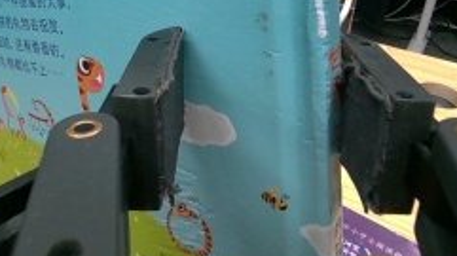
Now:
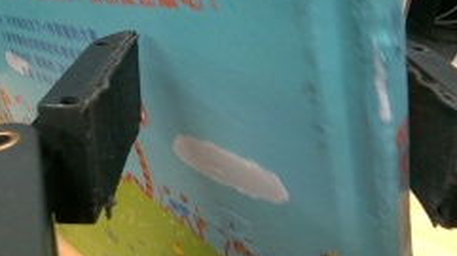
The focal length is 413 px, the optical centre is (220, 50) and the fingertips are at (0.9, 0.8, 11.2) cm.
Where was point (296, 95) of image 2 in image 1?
[250, 27]
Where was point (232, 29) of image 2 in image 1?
out of view
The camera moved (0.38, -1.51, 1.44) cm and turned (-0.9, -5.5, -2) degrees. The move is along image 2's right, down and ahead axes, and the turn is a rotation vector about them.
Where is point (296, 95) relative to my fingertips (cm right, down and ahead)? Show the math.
In image 1: (250, 27)
Lens distortion: small
Without the rotation = (250, 27) rotated by (0.9, 5.5, 2) degrees = (291, 22)
Parallax in y = 22 - 95 = -73 px
Pixels from centre = 22 - 50 = -28 px
Depth = (focal length * move down - pixels from centre * move ahead) / parallax = (413 * (-1.51) - (-28) * 1.44) / (-73) = (-623.63 - (-40.32)) / (-73) = -583.31 / (-73) = 8.0 cm
Right of the camera = (x - centre x) * depth / focal length = (296 - 220) * 8.0 / 413 = 1.5 cm
Down from the camera = (y - centre y) * depth / focal length = (95 - 50) * 8.0 / 413 = 0.9 cm
From the fingertips = (right, down, depth) - fingertips = (1.5, 0.9, 8.0) - (0.9, 0.8, 11.2) = (0.6, 0.1, -3.2) cm
If I closed now, would that point be between the fingertips? maybe
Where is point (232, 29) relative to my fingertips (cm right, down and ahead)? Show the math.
In image 1: out of view, so can't triangulate
Depth ~ 8.1 cm
Right of the camera = (x - centre x) * depth / focal length = (232 - 220) * 8.1 / 413 = 0.2 cm
Down from the camera = (y - centre y) * depth / focal length = (29 - 50) * 8.1 / 413 = -0.4 cm
From the fingertips = (right, down, depth) - fingertips = (0.2, -0.4, 8.1) - (0.9, 0.8, 11.2) = (-0.7, -1.2, -3.1) cm
If I closed now, would that point be between the fingertips? no
